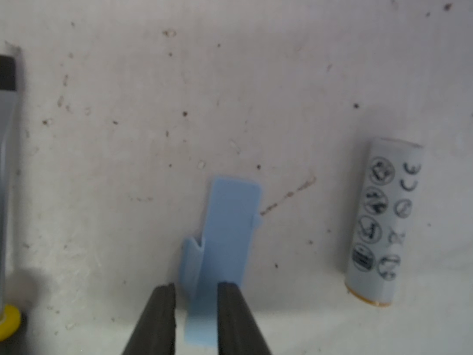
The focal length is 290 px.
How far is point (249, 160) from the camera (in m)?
0.095
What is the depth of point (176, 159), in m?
0.093
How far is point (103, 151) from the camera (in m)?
0.091
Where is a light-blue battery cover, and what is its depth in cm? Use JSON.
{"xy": [228, 223], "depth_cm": 9.7}
